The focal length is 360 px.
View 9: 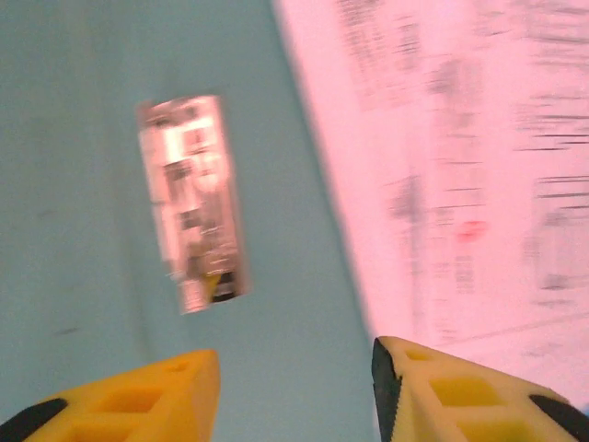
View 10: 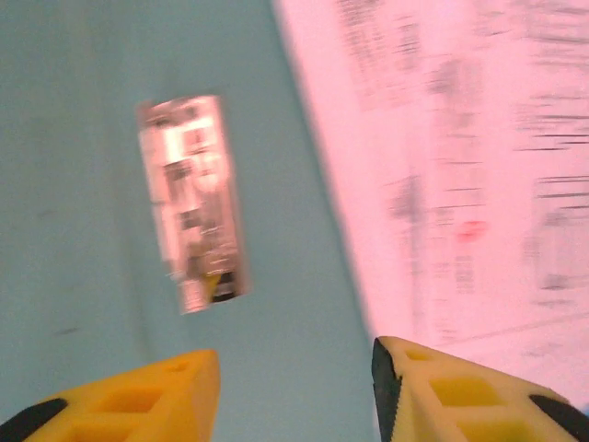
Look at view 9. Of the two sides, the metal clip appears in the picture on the left.
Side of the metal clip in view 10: left.
